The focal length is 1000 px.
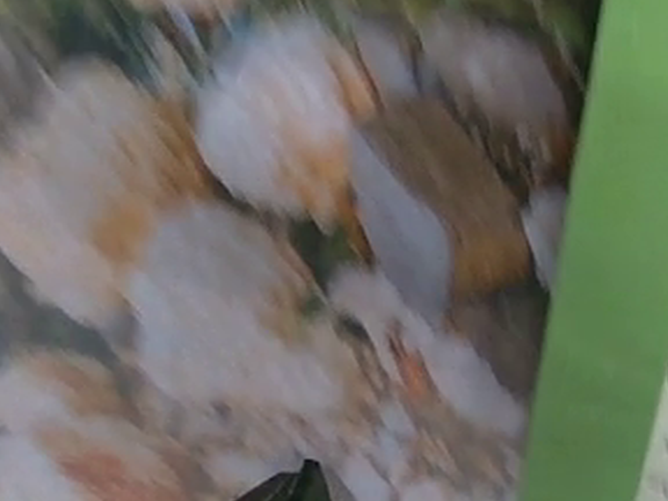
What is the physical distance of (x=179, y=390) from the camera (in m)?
0.198

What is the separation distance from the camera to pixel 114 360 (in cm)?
19.8

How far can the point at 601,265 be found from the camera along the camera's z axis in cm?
15.2

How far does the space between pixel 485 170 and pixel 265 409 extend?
6.5 centimetres

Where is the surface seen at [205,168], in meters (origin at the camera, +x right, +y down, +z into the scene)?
(-0.020, -0.013, 0.176)

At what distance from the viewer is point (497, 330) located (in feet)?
0.566

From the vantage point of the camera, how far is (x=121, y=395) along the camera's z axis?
7.90 inches

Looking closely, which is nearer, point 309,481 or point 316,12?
point 309,481

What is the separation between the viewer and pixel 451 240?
0.169m

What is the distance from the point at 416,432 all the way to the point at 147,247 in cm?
5.8

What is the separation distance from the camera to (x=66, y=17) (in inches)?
6.78

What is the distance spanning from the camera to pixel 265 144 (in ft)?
0.565

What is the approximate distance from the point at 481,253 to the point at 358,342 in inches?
1.17

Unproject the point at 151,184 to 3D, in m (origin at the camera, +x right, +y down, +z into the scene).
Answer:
(-0.029, -0.010, 0.179)

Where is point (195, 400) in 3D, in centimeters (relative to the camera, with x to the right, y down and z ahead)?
(-2.5, 2.9, 19.7)

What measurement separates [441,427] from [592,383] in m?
0.035

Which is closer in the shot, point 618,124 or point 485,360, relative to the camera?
point 618,124

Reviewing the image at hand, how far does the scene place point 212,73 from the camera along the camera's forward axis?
0.170 m

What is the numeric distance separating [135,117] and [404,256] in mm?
49

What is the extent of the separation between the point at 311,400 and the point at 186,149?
5.0 cm
